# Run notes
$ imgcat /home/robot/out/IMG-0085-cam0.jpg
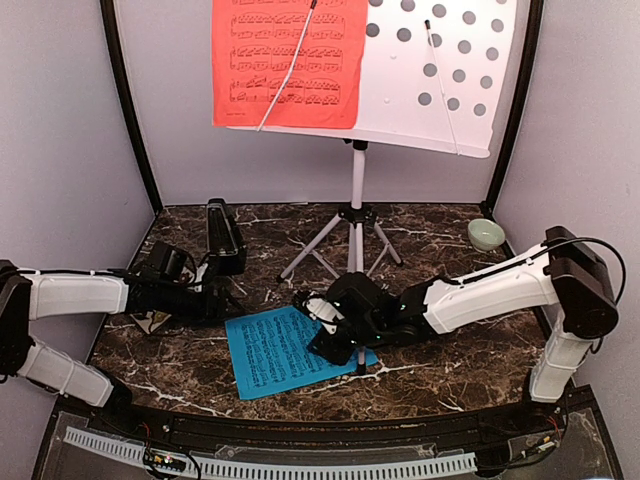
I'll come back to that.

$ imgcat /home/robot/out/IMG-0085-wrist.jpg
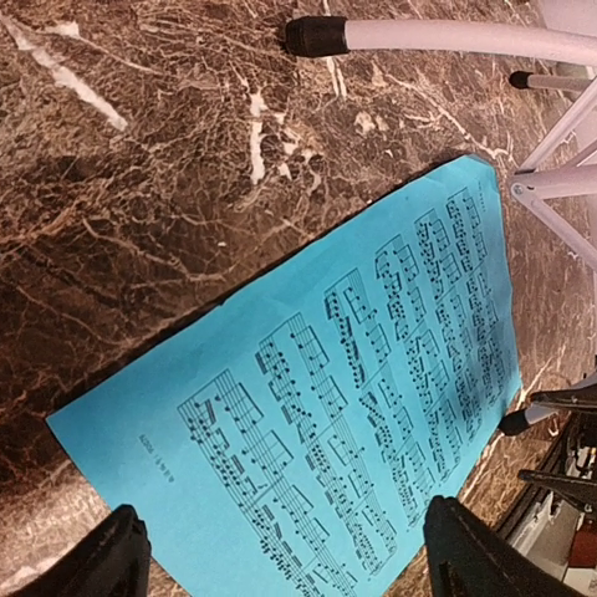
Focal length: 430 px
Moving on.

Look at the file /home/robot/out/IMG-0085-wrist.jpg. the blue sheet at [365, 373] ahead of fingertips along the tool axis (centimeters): 10.3
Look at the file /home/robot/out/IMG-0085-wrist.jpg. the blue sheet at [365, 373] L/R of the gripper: right
